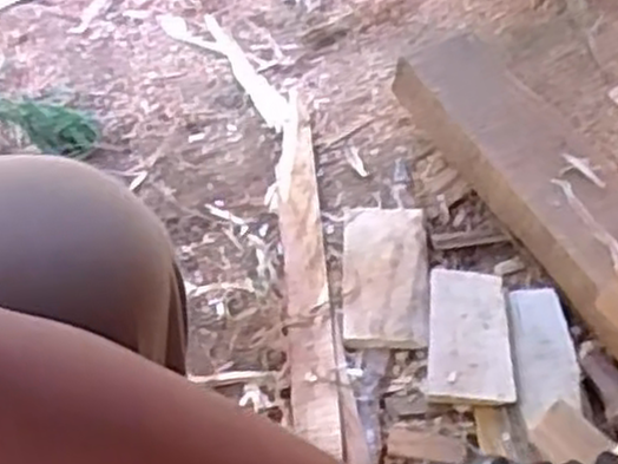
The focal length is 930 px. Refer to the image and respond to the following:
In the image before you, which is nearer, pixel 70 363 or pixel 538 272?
pixel 70 363

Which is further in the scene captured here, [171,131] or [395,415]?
[171,131]

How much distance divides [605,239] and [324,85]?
437mm

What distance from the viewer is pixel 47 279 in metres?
0.401

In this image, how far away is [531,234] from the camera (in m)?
1.019

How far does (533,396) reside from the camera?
0.944 meters

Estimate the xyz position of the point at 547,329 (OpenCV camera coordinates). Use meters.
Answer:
(0.250, 0.104, 0.993)

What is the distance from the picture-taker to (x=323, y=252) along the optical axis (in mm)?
1040

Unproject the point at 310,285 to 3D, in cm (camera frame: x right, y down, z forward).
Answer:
(0.1, 5.8, 100.5)

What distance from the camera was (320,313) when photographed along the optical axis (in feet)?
3.221

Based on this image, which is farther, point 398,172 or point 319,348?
point 398,172

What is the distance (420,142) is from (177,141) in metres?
0.308

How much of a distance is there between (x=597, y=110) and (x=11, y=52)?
0.827 metres

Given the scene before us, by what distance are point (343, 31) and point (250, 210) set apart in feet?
1.369

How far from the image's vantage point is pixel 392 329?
38.17 inches

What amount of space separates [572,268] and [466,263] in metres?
0.119

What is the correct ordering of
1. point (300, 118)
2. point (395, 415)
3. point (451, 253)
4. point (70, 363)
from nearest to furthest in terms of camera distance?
point (70, 363) → point (395, 415) → point (451, 253) → point (300, 118)

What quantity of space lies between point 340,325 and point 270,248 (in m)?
0.128

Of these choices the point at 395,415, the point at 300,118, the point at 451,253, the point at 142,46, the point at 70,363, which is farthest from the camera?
the point at 142,46

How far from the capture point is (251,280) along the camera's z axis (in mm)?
1013

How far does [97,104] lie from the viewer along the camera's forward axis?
4.132 feet

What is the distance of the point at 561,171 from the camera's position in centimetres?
102.5

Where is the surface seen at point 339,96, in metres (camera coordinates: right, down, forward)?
(0.038, -0.177, 1.226)
